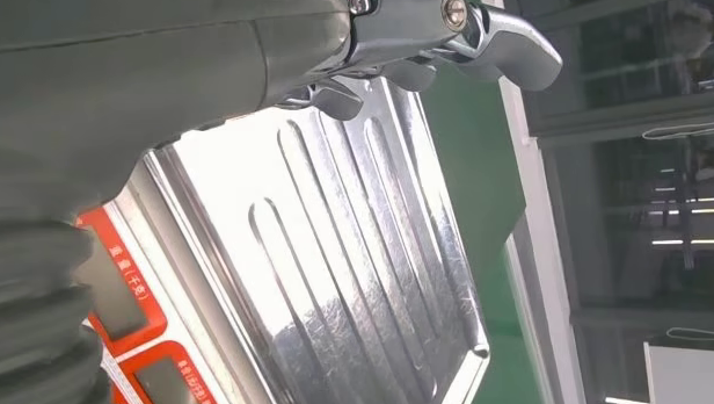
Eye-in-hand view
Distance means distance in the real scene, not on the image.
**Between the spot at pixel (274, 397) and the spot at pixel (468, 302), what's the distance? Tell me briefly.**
Somewhere around 241 millimeters.

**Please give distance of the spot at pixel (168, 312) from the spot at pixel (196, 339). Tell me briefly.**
Looks like 19 millimeters.

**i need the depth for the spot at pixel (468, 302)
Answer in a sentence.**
I'd estimate 446 millimeters.

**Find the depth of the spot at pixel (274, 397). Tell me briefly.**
252 millimeters from the camera.

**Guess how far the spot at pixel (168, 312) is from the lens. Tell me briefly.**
Approximately 220 millimeters.

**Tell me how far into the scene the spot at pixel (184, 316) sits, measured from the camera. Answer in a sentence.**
Its depth is about 224 millimeters.

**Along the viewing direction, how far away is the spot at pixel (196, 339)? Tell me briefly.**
228 millimeters or so.

